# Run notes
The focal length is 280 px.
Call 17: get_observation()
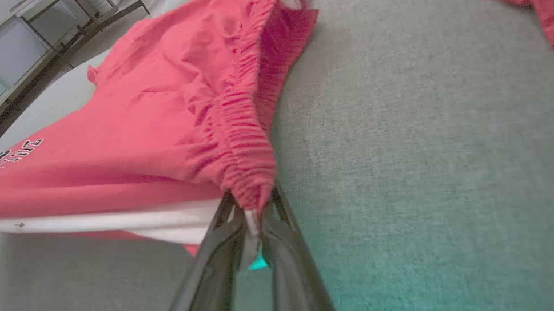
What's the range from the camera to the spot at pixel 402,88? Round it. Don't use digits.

fifteen centimetres

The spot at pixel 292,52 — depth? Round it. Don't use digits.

nineteen centimetres

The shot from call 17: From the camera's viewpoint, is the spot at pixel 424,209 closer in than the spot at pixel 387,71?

yes

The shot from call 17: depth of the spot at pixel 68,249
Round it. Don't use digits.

nineteen centimetres

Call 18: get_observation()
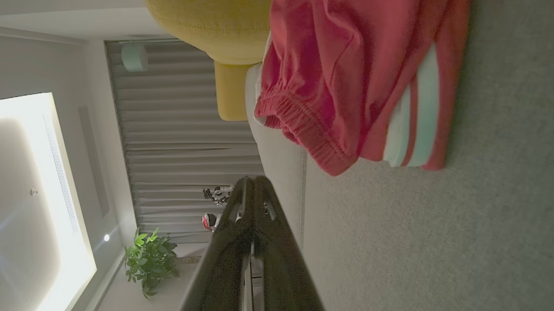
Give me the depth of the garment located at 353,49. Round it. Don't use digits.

sixteen centimetres

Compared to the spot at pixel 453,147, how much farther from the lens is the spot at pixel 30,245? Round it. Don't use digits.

two hundred sixteen centimetres

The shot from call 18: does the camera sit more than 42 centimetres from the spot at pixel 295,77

no

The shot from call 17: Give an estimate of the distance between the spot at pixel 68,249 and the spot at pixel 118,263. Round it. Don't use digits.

six centimetres

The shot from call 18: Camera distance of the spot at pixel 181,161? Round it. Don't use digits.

three hundred ninety-seven centimetres

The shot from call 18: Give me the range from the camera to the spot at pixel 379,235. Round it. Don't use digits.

twenty-three centimetres

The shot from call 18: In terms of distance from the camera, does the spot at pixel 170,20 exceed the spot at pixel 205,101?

no

